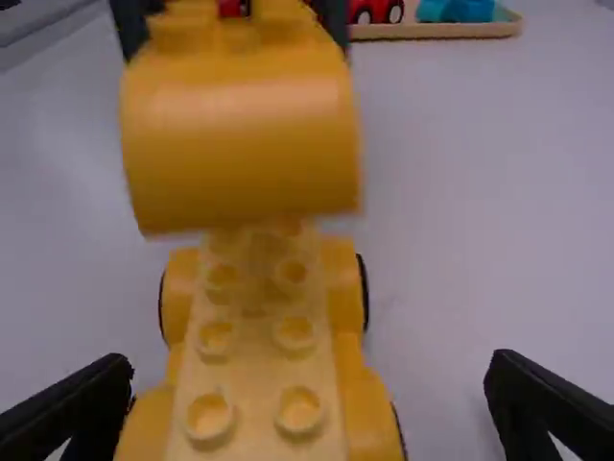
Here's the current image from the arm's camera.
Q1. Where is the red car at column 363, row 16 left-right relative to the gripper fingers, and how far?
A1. 0.053 m to the right.

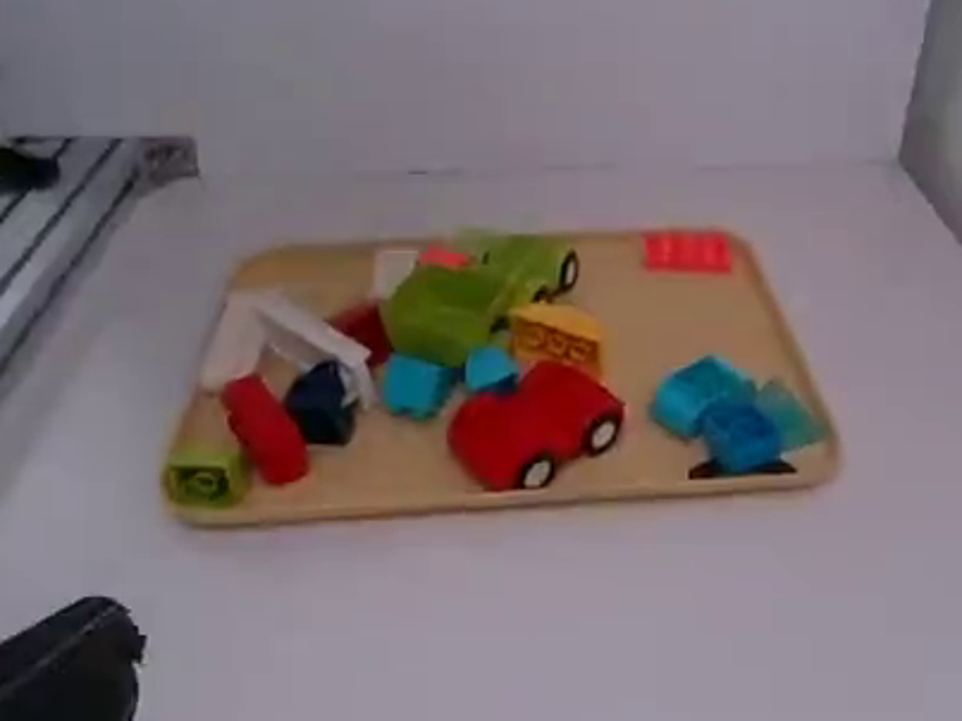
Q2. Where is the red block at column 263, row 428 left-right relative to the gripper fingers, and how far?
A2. 0.174 m to the left.

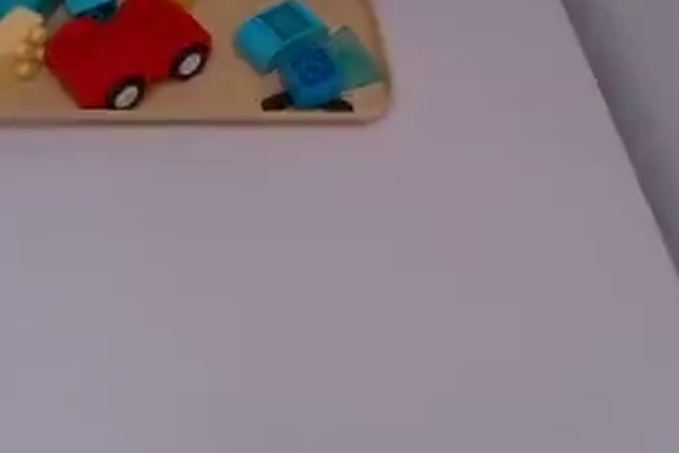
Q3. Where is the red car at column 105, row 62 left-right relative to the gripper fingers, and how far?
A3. 0.139 m to the left.

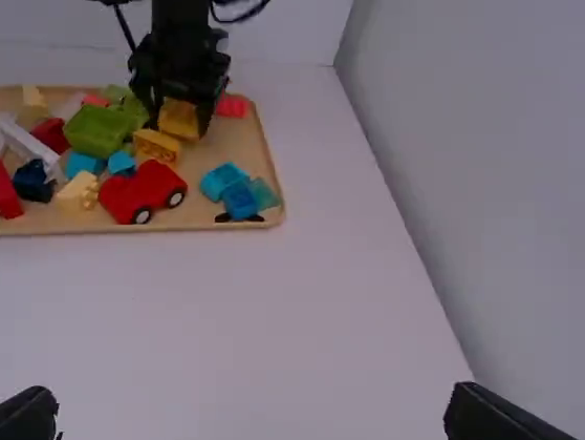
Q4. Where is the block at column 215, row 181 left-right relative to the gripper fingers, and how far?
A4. 0.046 m to the left.

